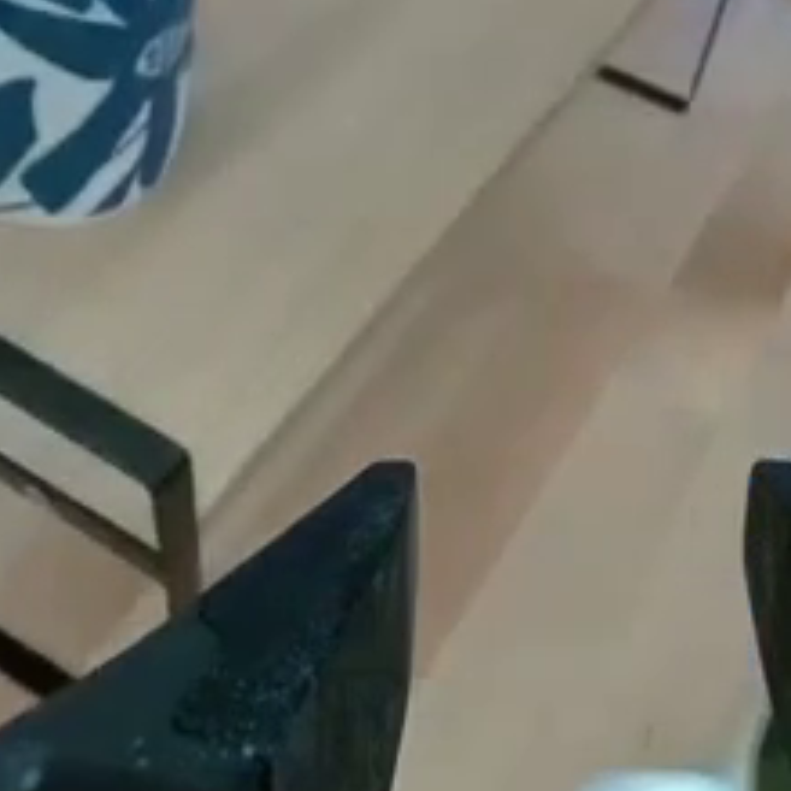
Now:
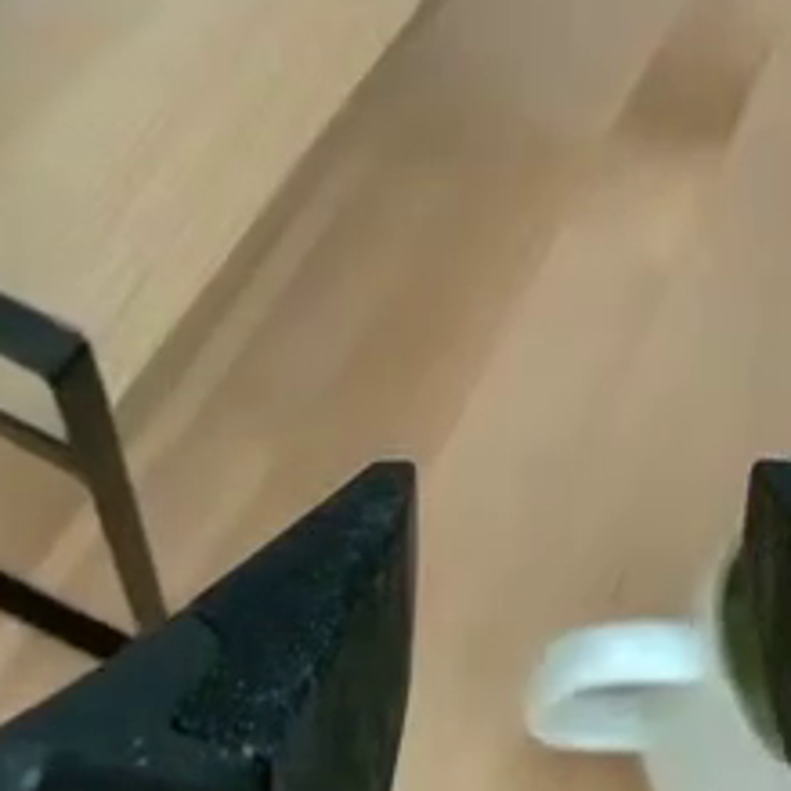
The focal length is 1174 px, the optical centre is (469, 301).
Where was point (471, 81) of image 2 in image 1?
[538, 223]
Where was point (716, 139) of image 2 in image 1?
[769, 296]
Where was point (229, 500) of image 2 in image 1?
hidden
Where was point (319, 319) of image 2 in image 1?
[377, 442]
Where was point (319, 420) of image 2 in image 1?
hidden
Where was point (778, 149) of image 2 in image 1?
out of view
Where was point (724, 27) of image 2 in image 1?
[783, 190]
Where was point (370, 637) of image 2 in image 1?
on the gripper
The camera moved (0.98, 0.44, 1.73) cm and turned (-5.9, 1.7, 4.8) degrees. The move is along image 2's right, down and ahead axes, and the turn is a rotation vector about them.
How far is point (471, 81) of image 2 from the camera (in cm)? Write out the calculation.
Match in image 1: (538, 223)
Lens distortion: small
With the camera's turn undone = (538, 223) rotated by (5.9, -1.7, -4.8) degrees = (492, 96)
Parallax in x = 492 - 471 = 21 px
Pixels from centre = 492 - 469 = 23 px
Depth = (focal length * move right - pixels from centre * move ahead) / parallax = (1174 * 0.98 - 23 * 1.73) / 21 = (1150.52 - 39.79) / 21 = 1110.73 / 21 = 52.9 cm
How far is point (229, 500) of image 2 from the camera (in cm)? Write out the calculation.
Match in image 1: hidden, so can't triangulate
Depth: about 39.1 cm
